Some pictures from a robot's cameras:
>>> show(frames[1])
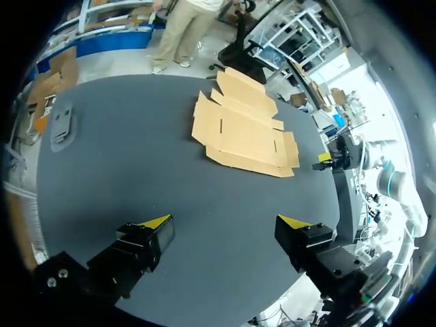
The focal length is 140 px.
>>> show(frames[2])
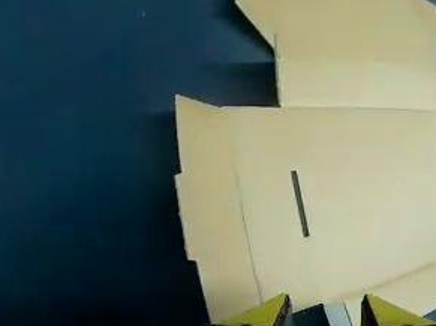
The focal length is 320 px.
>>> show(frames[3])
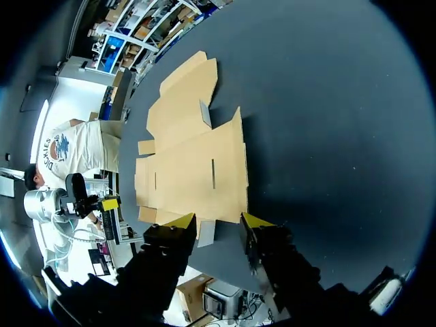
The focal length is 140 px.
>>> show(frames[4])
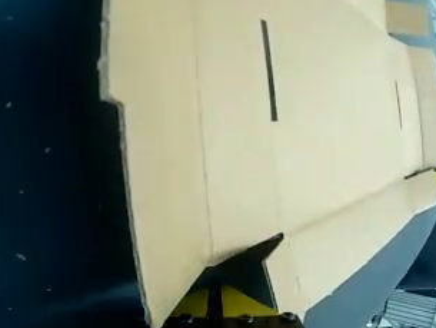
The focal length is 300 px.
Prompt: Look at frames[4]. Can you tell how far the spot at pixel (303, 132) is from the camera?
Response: 13.2 cm

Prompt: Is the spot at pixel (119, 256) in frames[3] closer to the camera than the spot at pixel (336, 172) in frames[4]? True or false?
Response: false

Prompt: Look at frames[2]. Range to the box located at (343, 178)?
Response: 21.4 cm

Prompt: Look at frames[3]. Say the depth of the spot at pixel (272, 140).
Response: 16.0 cm

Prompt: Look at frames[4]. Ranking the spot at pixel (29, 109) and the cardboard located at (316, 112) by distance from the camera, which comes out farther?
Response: the cardboard located at (316, 112)

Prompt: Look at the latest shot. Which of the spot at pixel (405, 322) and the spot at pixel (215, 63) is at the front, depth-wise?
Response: the spot at pixel (215, 63)

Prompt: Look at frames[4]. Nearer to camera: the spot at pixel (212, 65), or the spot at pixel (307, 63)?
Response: the spot at pixel (212, 65)

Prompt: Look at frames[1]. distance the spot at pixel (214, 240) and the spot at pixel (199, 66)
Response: 190.5 cm

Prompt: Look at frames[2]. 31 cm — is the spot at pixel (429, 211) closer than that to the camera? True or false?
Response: true

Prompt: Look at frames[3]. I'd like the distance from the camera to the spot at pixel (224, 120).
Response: 20.7 cm

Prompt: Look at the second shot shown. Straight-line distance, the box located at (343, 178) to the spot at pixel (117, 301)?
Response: 17.5 cm

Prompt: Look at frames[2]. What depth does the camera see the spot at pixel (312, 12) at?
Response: 25.1 cm

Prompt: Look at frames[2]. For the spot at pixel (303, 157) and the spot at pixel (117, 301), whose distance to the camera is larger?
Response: the spot at pixel (303, 157)

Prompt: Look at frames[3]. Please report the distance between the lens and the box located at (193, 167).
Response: 24.1 cm

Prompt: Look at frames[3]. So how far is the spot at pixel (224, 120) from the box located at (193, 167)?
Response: 9.2 cm

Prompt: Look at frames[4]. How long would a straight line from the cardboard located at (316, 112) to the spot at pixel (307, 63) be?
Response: 2.4 cm

